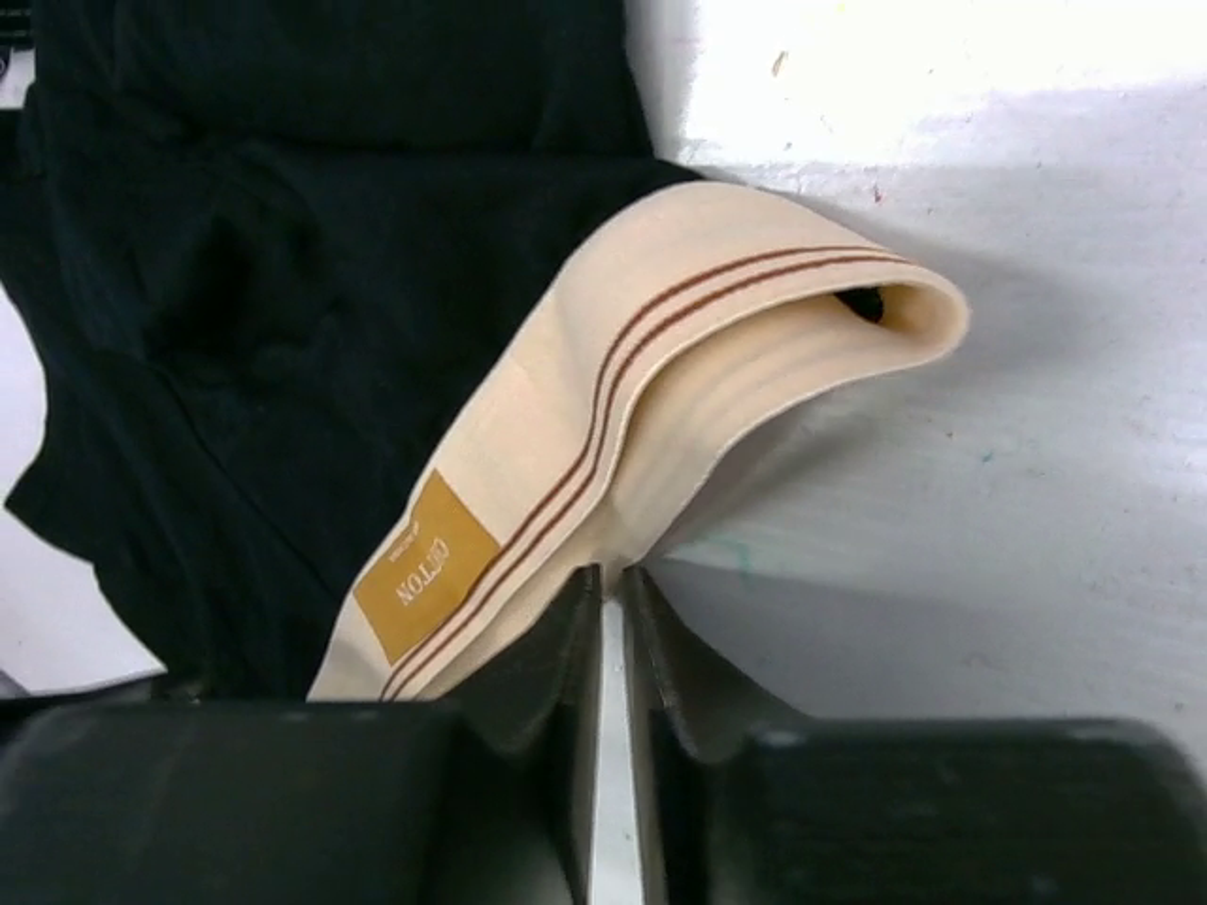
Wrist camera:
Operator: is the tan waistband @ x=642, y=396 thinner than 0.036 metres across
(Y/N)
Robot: N
